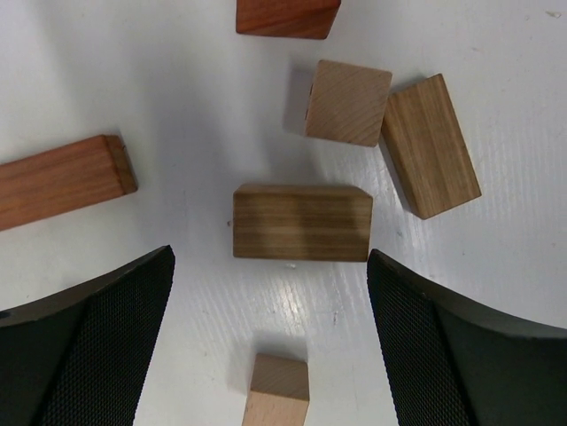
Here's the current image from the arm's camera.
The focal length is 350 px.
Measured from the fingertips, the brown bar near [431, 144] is 8.8 centimetres away.
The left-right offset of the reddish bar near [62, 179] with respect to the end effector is 9.7 centimetres to the left.
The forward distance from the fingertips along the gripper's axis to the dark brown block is 1.1 centimetres.
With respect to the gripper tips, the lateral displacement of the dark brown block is 1.4 centimetres to the right.
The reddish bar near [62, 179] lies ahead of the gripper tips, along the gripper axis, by 3.2 centimetres.
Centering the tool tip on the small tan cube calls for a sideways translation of 0.4 centimetres to the right.
